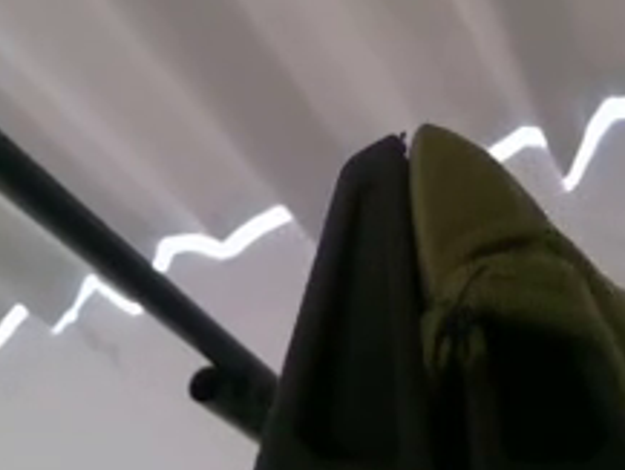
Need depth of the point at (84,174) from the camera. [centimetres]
About 148.6 cm
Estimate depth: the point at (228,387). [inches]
About 23.5 in
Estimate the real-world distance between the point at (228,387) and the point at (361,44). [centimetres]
About 77.8 cm
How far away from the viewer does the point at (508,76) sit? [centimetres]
About 128.6 cm
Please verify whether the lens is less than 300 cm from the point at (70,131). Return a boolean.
True
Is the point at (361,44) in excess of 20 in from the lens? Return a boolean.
True
